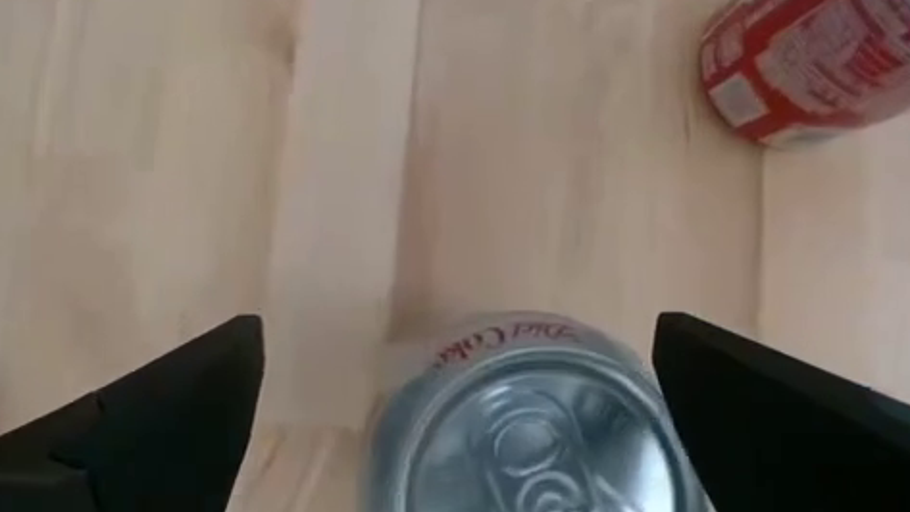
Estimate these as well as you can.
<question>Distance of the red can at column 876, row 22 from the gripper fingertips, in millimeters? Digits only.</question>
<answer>144</answer>
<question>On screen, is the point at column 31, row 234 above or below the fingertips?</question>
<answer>above</answer>
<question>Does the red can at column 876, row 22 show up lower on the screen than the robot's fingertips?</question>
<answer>no</answer>
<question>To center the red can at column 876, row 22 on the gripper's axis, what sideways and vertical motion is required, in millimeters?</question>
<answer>right 113, up 50</answer>
